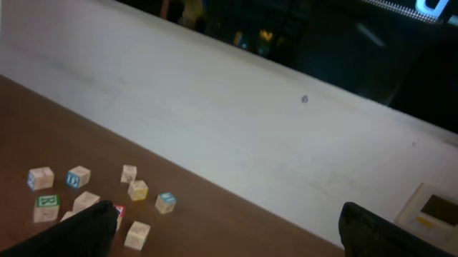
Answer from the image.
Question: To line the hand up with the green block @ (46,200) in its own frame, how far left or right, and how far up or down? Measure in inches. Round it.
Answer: Move the gripper 12 in to the left and 8 in down.

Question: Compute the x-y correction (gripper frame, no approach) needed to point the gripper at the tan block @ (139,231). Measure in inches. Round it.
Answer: Aligning the claw with the tan block @ (139,231) in gripper coordinates takes 6 in to the left and 10 in down.

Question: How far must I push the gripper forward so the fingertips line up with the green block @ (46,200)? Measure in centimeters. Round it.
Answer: Roughly 22 cm ahead of the tips.

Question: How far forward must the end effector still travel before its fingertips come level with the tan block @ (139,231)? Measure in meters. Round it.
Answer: It's 0.21 m.

